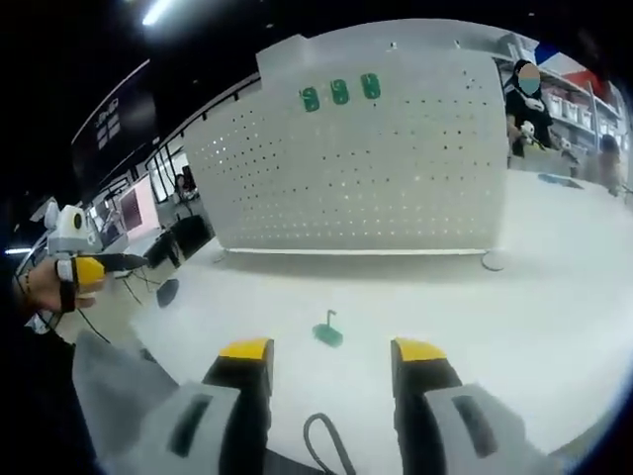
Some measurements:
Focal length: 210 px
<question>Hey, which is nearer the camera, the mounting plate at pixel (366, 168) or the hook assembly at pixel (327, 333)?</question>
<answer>hook assembly</answer>
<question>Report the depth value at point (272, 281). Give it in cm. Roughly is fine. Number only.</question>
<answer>42</answer>
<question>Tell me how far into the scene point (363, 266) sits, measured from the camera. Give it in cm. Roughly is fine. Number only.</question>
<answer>40</answer>
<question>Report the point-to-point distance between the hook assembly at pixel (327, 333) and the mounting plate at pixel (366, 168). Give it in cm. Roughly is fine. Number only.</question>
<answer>27</answer>
